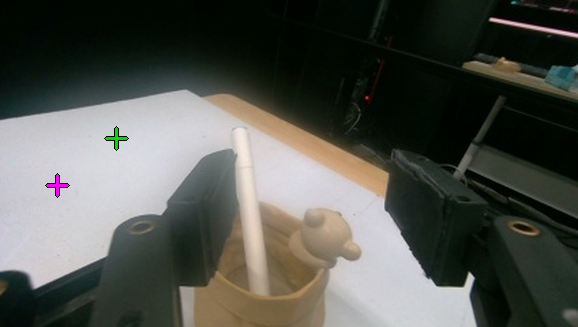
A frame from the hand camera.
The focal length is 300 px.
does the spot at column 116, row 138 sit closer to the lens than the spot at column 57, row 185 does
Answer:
no
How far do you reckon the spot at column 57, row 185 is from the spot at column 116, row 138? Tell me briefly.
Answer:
10.4 cm
